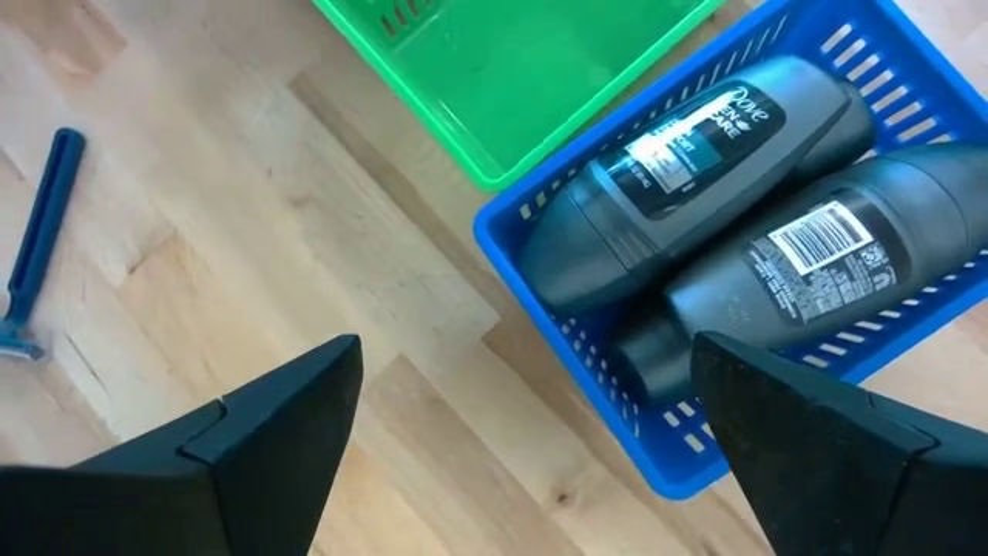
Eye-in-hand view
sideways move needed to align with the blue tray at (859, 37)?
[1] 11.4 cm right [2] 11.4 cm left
1
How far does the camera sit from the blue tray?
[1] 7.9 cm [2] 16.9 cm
2
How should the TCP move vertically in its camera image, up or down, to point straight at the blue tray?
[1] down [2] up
2
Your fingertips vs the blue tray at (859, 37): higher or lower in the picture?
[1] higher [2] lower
2
